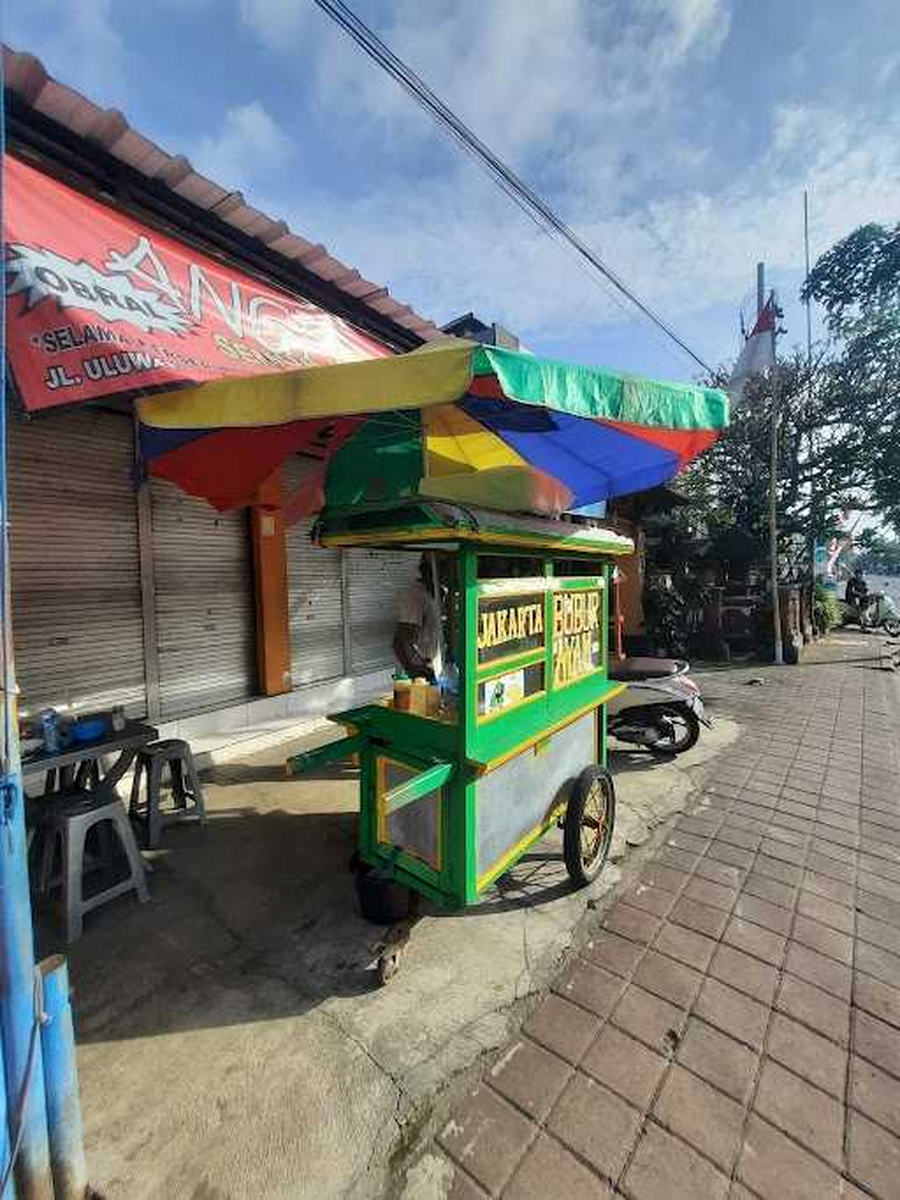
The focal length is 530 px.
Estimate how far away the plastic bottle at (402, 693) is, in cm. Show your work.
Edges: (403, 673), (400, 710)
True span ≈ 19.7 cm
Span in pixels = √((403 - 400)² + (710 - 673)²) = 37 px
Distance from the camera = focal length · true span / span in pixels = 530 · 19.7 / 37 = 282.2 cm
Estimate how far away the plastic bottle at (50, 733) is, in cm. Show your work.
Edges: (49, 708), (51, 753)
True span ≈ 26.0 cm
Span in pixels = √((51 - 49)² + (753 - 708)²) = 45 px
Distance from the camera = focal length · true span / span in pixels = 530 · 26.0 / 45 = 306.2 cm
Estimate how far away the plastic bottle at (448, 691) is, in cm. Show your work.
Edges: (451, 662), (451, 720)
True span ≈ 31.9 cm
Span in pixels = 720 - 662 = 58 px
Distance from the camera = focal length · true span / span in pixels = 530 · 31.9 / 58 = 291.5 cm
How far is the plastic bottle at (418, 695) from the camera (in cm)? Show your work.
Edges: (419, 678), (419, 715)
True span ≈ 19.9 cm
Span in pixels = 715 - 678 = 37 px
Distance from the camera = focal length · true span / span in pixels = 530 · 19.9 / 37 = 285.1 cm
